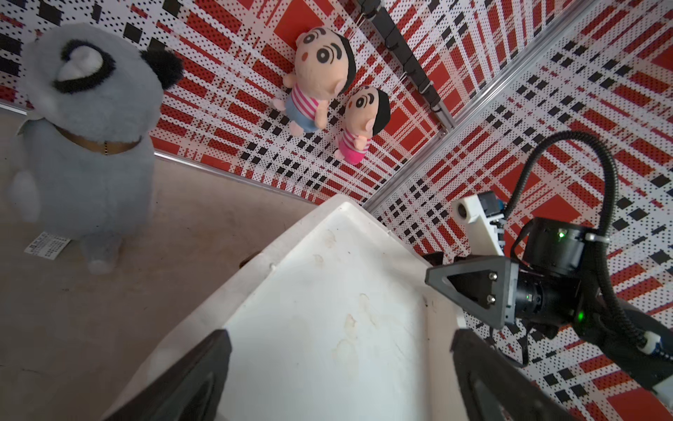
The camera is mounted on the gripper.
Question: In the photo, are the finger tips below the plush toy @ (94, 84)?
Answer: yes

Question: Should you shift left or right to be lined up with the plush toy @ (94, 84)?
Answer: left

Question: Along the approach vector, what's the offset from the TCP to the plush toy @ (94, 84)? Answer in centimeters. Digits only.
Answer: 18.7

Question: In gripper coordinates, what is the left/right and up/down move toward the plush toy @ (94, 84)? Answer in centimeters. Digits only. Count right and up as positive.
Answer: [-23.2, 8.5]

